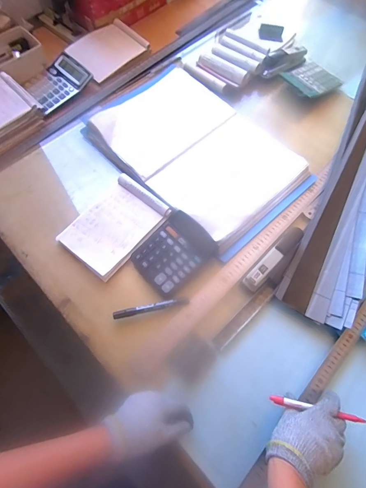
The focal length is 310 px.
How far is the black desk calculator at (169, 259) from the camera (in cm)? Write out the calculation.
Edges: (145, 281), (201, 226)
True size ≈ 15.3 cm
Apparent size = √((201 - 145)² + (281 - 226)²) = 78 px
Distance = focal length · true size / apparent size = 310 · 15.3 / 78 = 60.8 cm
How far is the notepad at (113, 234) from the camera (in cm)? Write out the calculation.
Edges: (147, 190), (80, 261)
True size ≈ 19.8 cm
Apparent size = √((147 - 80)² + (261 - 190)²) = 98 px
Distance = focal length · true size / apparent size = 310 · 19.8 / 98 = 62.6 cm
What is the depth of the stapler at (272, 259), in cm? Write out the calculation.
Edges: (303, 231), (249, 291)
True size ≈ 15.4 cm
Apparent size = √((303 - 249)² + (291 - 231)²) = 81 px
Distance = focal length · true size / apparent size = 310 · 15.4 / 81 = 58.9 cm
